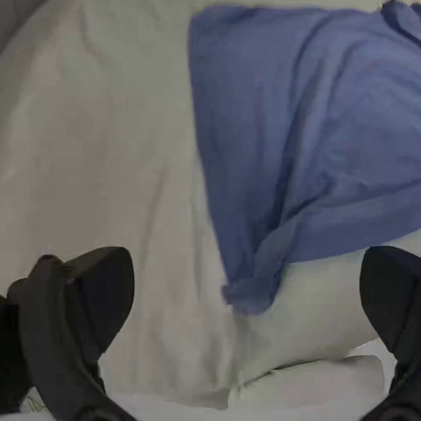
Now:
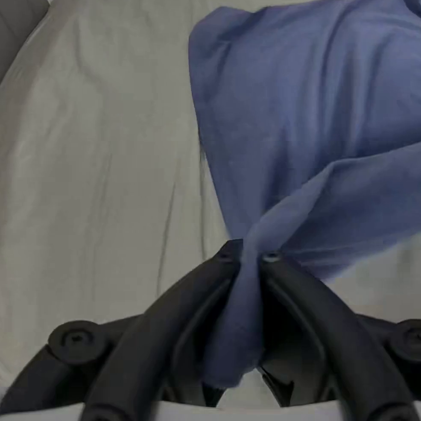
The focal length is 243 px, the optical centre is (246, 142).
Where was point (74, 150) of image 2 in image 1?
[71, 113]
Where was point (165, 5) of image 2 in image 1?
[169, 0]
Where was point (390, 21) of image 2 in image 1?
[371, 33]
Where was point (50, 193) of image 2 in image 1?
[42, 149]
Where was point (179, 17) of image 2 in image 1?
[182, 11]
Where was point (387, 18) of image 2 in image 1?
[368, 30]
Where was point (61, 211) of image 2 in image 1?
[51, 166]
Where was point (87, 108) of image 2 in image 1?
[88, 78]
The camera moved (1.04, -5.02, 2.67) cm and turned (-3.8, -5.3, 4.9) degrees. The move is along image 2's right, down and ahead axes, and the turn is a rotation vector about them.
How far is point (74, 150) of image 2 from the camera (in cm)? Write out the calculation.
Same point in image 1: (71, 113)
Lens distortion: too large to triangulate
Estimated depth ≈ 26.5 cm
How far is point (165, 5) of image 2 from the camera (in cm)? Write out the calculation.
Same point in image 1: (169, 0)
Lens distortion: too large to triangulate
Estimated depth ≈ 41.7 cm
